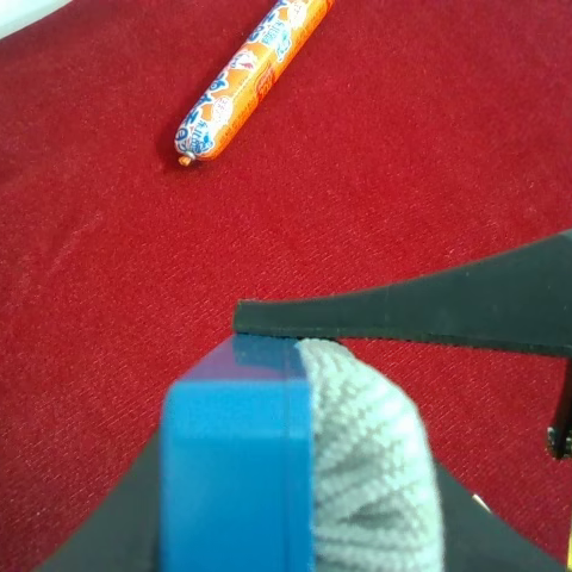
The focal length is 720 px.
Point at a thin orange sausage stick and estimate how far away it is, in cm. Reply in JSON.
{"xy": [252, 78], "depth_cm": 42.1}
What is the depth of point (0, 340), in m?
0.361
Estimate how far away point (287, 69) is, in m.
0.467
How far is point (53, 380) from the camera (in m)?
0.360
